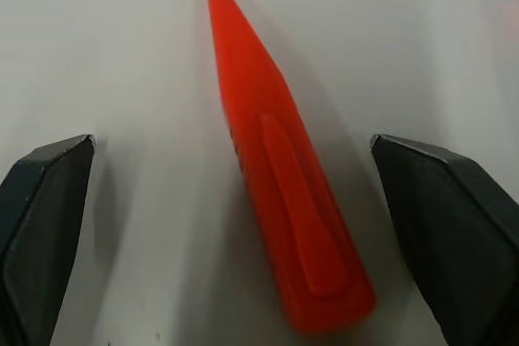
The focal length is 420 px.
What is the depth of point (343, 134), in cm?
9.9
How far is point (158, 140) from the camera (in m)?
0.101
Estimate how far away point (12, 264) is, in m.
0.060
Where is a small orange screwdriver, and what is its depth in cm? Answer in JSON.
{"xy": [279, 164], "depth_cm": 8.7}
